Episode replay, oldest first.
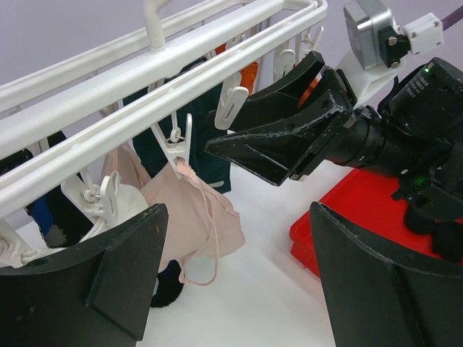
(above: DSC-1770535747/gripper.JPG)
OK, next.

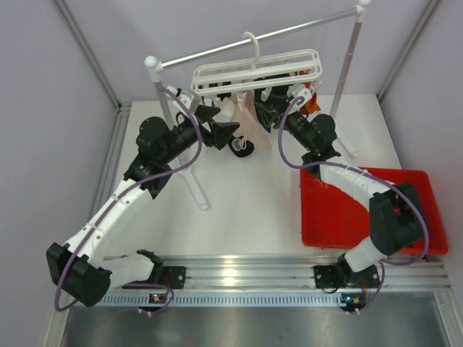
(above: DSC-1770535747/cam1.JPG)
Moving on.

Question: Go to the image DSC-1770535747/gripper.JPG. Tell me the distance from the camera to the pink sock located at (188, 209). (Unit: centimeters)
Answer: around 26.0 centimeters

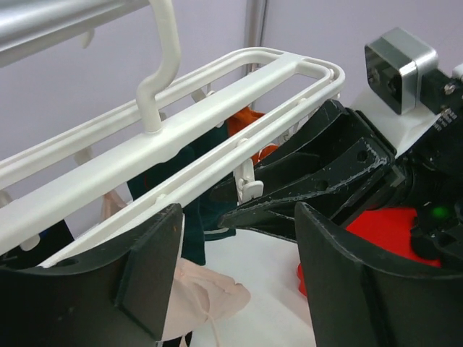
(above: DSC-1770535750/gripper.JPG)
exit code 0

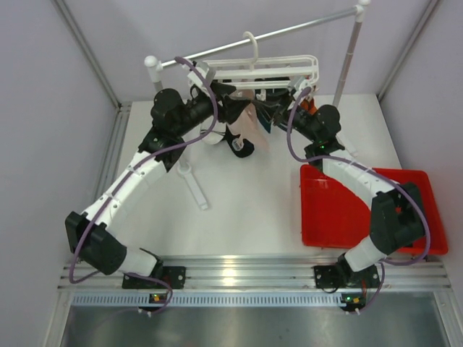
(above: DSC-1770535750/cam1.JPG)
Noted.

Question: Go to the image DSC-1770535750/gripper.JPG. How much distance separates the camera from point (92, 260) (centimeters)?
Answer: around 7.6 centimeters

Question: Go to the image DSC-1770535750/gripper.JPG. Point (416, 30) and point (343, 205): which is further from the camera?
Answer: point (416, 30)

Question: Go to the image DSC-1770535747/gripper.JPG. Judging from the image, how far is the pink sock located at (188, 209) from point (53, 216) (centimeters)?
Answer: around 13.6 centimeters

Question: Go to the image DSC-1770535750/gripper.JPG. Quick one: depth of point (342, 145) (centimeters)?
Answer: around 21.6 centimeters

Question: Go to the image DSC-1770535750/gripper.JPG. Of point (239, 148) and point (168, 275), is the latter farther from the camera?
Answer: no

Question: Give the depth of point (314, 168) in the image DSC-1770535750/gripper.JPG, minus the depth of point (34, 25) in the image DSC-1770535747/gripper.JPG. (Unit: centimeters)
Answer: -16.6 centimeters

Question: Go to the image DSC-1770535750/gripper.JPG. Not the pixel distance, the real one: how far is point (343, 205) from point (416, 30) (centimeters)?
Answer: around 55.5 centimeters

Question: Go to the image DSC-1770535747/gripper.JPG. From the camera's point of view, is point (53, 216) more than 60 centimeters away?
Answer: no

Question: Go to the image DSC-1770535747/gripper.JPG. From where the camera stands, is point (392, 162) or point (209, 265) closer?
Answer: point (392, 162)

